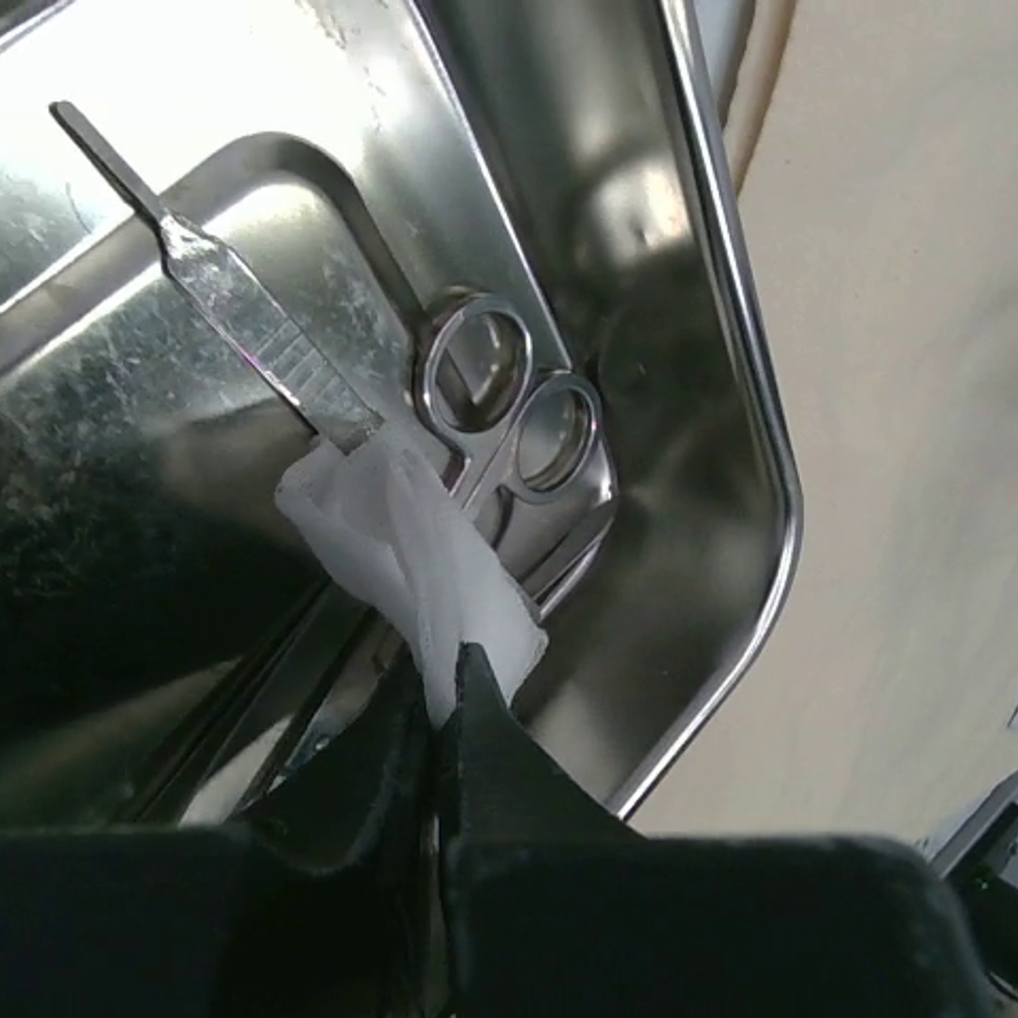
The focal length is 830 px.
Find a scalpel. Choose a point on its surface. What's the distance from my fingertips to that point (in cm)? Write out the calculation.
Where the fingertips would meet: at (449, 652), depth ≈ 14.8 cm
Scalpel: at (230, 287), depth ≈ 11.9 cm
Forward = object depth − fingertip depth = 11.9 − 14.8 = -2.9 cm
Right of the fingertips ≈ -3.0 cm
Down from the fingertips ≈ -5.8 cm
Straight-line distance = √(forward² + right² + down²) = √((-2.9)² + (-3.0)² + (-5.8)²) = 7.1 cm
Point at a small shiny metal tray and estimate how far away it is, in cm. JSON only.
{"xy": [736, 317], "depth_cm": 13.2}
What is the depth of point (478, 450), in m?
0.16
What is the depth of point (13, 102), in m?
0.10
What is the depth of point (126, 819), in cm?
13.9
